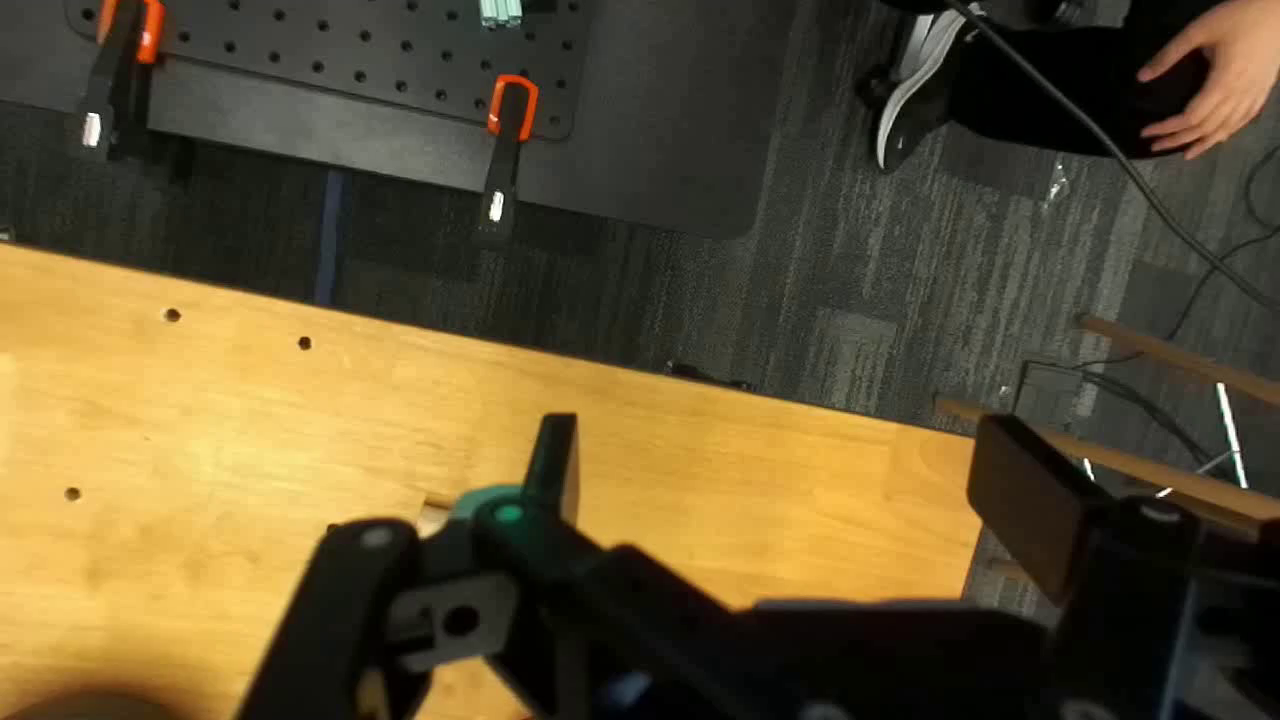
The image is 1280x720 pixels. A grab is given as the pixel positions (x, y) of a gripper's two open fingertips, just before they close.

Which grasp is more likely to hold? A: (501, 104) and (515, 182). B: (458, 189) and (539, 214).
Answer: B

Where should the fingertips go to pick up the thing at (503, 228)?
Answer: [[471, 171], [534, 187]]

